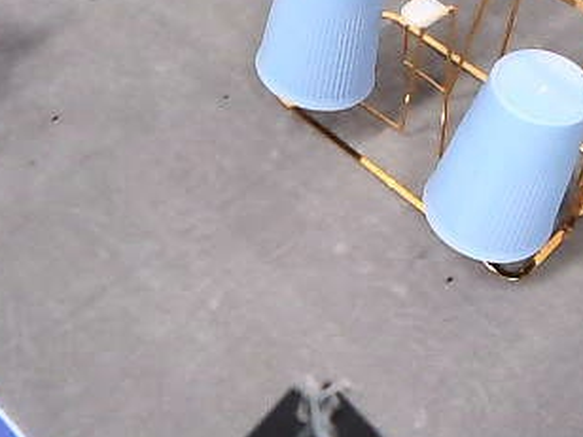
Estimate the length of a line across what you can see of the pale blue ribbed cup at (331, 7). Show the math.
Real span ≈ 6.4 cm
Opposite edges: (272, 0), (379, 13)
Apparent span = √((379 − 272)² + (13 − 0)²) = 108 px
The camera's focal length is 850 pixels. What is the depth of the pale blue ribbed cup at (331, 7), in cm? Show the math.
Distance = focal length × real span ÷ apparent span = 850 × 6.4 ÷ 108 = 50.4 cm
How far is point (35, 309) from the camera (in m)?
0.52
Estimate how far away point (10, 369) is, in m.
0.50
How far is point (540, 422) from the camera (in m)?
0.50
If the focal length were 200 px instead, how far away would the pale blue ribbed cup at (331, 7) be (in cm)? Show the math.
Distance = focal length × real span ÷ apparent span = 200 × 6.4 ÷ 108 = 11.9 cm
